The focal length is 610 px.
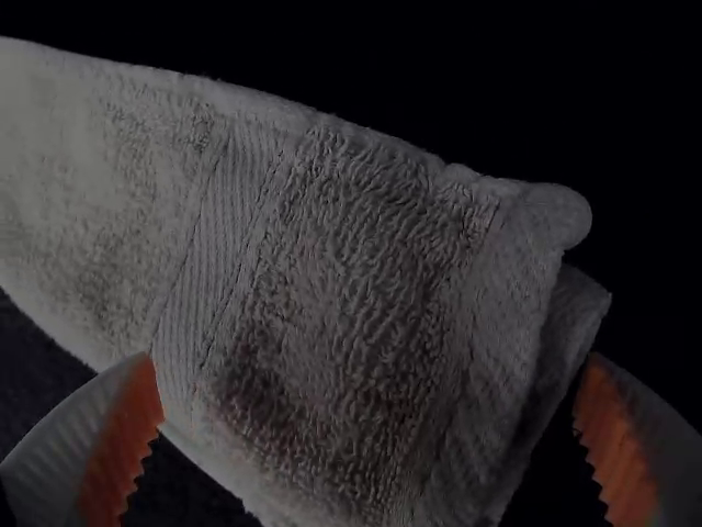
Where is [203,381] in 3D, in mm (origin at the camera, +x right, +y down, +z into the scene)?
(-35, 24, 131)

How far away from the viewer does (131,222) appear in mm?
151

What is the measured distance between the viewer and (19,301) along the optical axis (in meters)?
0.182

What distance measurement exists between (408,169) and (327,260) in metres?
0.023

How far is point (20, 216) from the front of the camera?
18.6 centimetres

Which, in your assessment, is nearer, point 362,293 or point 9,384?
point 362,293

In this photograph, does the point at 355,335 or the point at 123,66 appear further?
the point at 123,66

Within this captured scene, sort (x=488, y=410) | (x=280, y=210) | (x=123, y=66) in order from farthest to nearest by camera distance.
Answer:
(x=123, y=66)
(x=280, y=210)
(x=488, y=410)

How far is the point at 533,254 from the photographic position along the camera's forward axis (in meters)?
0.095

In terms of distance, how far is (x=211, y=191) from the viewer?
0.134 metres

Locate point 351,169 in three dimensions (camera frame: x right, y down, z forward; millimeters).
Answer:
(-1, -20, 117)

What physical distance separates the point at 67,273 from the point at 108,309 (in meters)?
0.027

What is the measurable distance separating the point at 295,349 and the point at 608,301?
0.201 ft

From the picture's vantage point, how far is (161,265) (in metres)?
0.142

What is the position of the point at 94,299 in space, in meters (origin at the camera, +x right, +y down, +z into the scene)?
(-0.075, 0.007, 0.157)

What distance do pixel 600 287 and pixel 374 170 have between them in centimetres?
4.9

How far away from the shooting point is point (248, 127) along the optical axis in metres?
0.131

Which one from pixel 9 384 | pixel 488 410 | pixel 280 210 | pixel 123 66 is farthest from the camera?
pixel 9 384

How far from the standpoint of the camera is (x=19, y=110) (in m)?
0.187

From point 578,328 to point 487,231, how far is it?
0.024m

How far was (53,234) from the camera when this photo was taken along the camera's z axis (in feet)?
0.572
